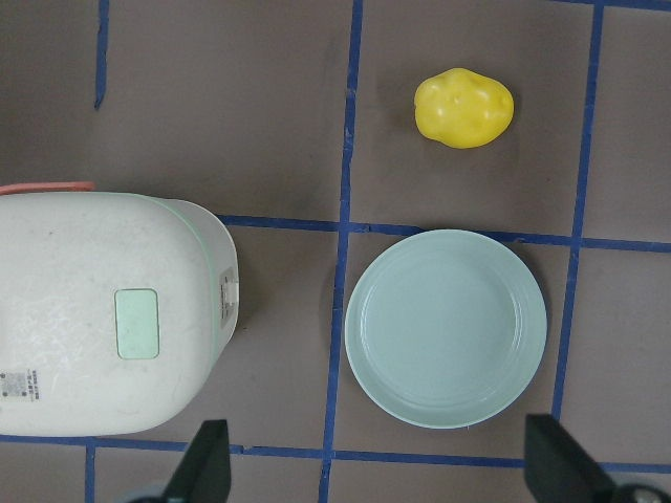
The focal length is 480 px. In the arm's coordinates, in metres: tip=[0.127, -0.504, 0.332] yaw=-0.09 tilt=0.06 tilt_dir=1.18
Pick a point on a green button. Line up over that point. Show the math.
Green button: at (136, 304)
Spot straight below the gripper: (344, 297)
Error right in the image ≈ -0.137 m
Error up in the image ≈ 0.022 m
Image right, in the arm's axes = (cos(yaw), sin(yaw)) = (cos(-0.09), sin(-0.09)) = (0.996, -0.090)
Image up, in the arm's axes = (-sin(yaw), cos(yaw)) = (0.090, 0.996)
Move = error right * image right + error up * image up = -0.137 * (0.996, -0.090) + 0.022 * (0.090, 0.996) = (-0.134, 0.034) m
Target = tip + move = (0.127, -0.504) + (-0.134, 0.034) = (-0.007, -0.470) m
Distance to move = sqrt((-0.134)^2 + 0.034^2) = 0.138 m
Lined up before the move (within 0.02 m)? 0.138 >= 0.02, so no
